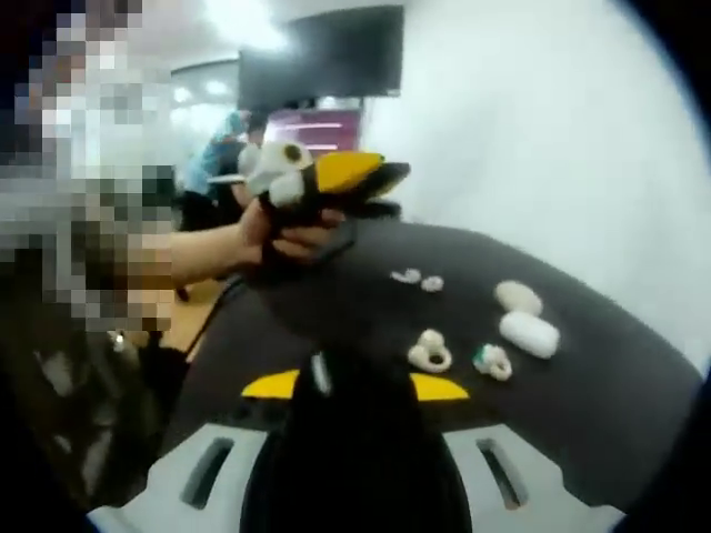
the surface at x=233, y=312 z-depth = 17.3 centimetres
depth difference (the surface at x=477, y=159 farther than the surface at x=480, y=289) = 44.1 centimetres
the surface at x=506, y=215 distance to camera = 62.4 centimetres
